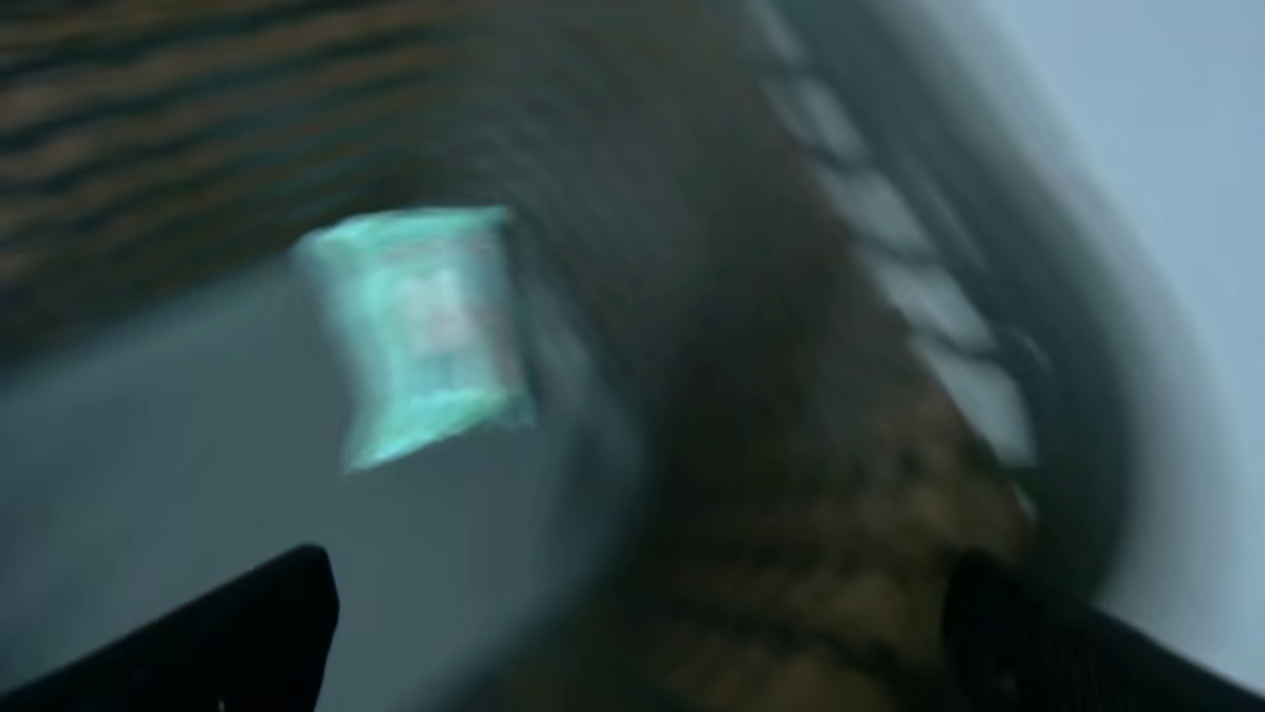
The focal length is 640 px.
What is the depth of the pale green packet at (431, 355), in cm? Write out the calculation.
Physical size: about 12.0 cm
Edges: (396, 212), (451, 435)
Size in pixels = sqrt((451 - 396)^2 + (435 - 212)^2) = 230 px
Distance from the camera = focal length * physical size / size in pixels = 640 * 12.0 / 230 = 33.4 cm
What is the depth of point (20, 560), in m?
0.264
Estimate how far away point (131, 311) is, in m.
0.288
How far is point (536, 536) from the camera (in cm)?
33.8
